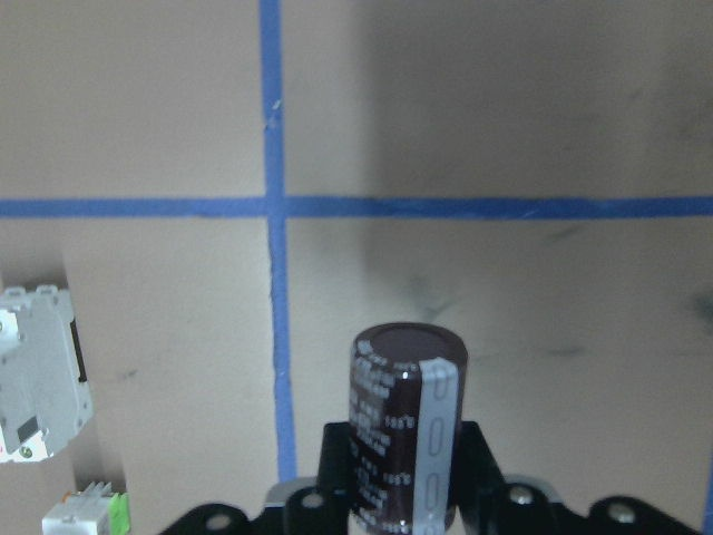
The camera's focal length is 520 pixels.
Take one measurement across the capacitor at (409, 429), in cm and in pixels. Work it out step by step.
Physical size ~ 2.8 cm
Edges: (350, 427), (459, 431)
Size in the image = sqrt((459 - 350)**2 + (431 - 427)**2) = 109 px
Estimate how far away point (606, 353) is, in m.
0.262
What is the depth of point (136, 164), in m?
0.245
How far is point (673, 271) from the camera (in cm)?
25.1
